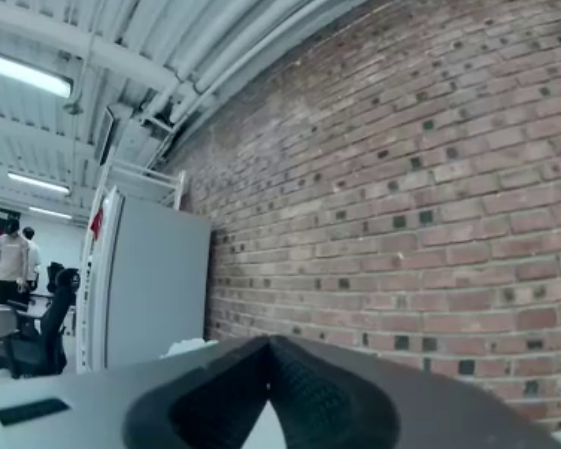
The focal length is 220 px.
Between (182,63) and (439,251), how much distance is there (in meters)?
1.748

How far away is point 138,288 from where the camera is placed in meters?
0.882

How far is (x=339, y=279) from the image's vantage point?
29.09 inches

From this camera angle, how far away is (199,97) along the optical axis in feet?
4.999

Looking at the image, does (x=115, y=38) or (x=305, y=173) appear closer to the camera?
(x=305, y=173)

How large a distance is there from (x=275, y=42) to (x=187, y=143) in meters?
1.286

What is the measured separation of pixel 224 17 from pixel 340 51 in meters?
0.686

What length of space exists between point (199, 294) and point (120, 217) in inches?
21.79

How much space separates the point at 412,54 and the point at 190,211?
5.421ft

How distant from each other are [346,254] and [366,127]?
0.476 meters

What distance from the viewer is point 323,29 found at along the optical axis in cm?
106.6

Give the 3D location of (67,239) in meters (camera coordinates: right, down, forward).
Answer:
(-4.244, 0.328, 3.463)

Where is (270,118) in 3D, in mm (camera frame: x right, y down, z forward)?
(-52, -597, 1192)

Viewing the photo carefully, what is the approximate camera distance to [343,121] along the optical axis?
0.853 m

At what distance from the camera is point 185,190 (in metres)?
1.801

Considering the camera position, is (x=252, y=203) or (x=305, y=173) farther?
(x=252, y=203)

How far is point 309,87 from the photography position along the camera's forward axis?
1035 millimetres

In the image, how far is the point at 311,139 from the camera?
954 millimetres

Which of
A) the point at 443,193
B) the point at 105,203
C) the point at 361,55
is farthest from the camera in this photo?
the point at 105,203

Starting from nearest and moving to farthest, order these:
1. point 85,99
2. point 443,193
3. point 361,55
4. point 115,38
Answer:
point 443,193
point 361,55
point 115,38
point 85,99

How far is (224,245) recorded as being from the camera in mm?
1237

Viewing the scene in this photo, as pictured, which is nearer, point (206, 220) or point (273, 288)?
point (273, 288)

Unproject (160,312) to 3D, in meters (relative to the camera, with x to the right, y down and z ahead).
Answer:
(-0.559, 0.417, 0.941)
